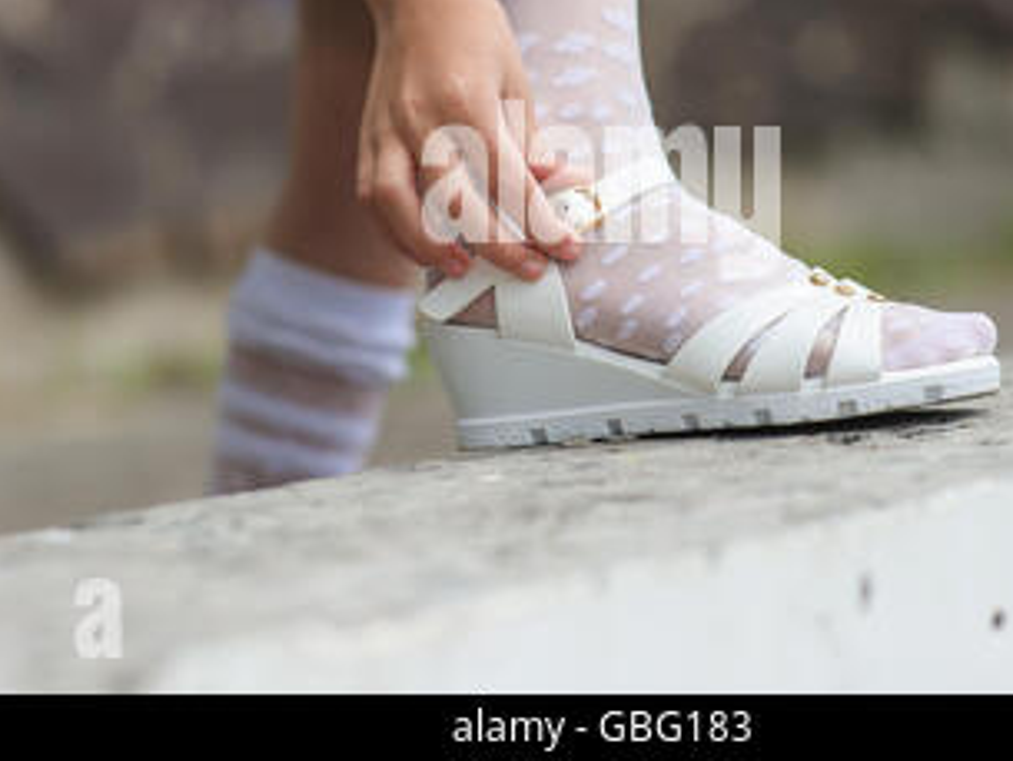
Estimate the camera's range to the white sandal @ x=679, y=390.
Answer:
About 46.5 inches
what is the distance from camera to pixel x=254, y=410 minus the distance to pixel x=463, y=599
Answer:
About 22.1 inches
depth from camera for pixel x=715, y=267
Answer:
About 46.8 inches
please estimate depth for pixel x=642, y=211
Answer:
About 47.3 inches
Compute the norm of the vector from the white sandal @ x=679, y=390 to pixel x=463, y=599.
Answer:
About 11.2 inches
